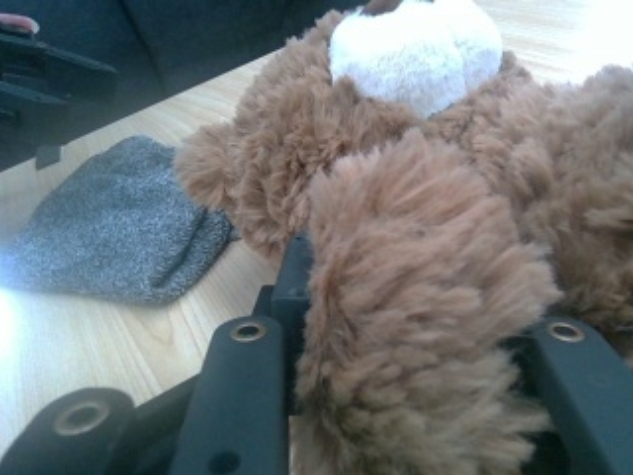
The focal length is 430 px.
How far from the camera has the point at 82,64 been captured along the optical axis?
0.852 ft

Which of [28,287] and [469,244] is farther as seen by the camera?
[28,287]

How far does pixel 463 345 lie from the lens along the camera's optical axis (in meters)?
0.07

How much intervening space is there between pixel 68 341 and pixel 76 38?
36.67 inches

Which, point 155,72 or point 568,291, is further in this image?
point 155,72

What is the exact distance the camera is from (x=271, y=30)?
1149mm

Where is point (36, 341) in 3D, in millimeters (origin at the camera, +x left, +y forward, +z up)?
(145, 231, -54)

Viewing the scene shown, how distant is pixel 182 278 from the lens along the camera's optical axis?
0.23m

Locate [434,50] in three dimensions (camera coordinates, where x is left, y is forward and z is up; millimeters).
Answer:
(-34, 123, 55)

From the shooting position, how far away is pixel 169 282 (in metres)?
0.23

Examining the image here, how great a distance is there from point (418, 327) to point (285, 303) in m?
0.02

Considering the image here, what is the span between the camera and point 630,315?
0.251 ft

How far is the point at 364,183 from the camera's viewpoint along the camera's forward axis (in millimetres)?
86

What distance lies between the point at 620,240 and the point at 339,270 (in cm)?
5.3

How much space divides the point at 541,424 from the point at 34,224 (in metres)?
0.31

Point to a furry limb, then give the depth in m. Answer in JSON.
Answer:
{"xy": [410, 327], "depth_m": 0.071}

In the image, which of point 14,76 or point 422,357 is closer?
point 422,357

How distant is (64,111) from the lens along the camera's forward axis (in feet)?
0.74
